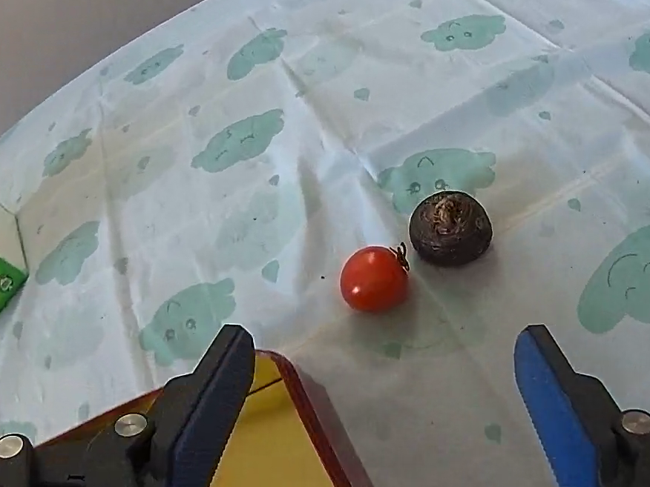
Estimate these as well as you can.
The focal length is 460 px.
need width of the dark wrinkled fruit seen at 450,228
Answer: 38 millimetres
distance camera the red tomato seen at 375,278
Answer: 203 millimetres
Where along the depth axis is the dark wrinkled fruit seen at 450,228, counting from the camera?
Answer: 210 millimetres
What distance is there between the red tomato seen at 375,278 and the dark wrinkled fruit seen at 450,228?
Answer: 41 millimetres
